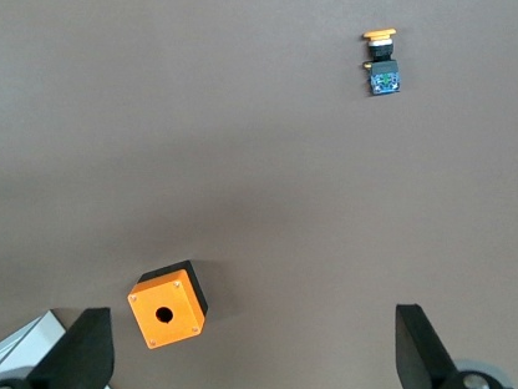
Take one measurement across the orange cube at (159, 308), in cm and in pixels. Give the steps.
Real span ≈ 8.3 cm
Edges: (135, 316), (200, 296)
Apparent span = √((200 - 135)² + (316 - 296)²) = 68 px
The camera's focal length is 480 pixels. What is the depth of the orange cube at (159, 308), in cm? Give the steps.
Distance = focal length × real span / apparent span = 480 × 8.3 / 68 = 58.6 cm
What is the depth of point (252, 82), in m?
0.614
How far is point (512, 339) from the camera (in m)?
0.667
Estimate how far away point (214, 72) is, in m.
0.613
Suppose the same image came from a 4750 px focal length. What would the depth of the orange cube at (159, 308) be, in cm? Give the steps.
Distance = focal length × real span / apparent span = 4750 × 8.3 / 68 = 579.8 cm
